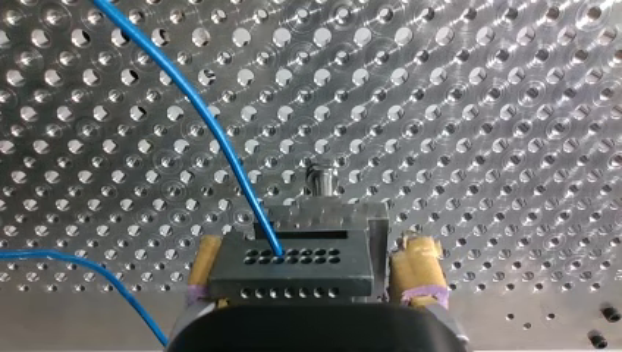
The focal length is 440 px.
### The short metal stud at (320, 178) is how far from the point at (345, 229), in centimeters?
My estimate is 12.8 cm.

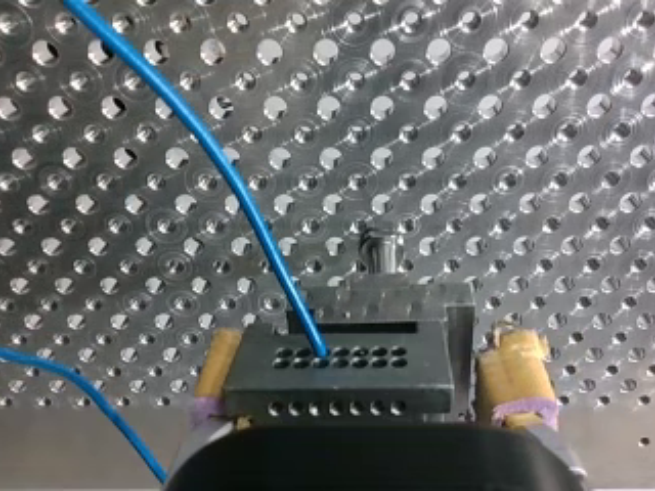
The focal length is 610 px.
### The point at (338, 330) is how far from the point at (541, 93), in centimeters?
My estimate is 14.0 cm.

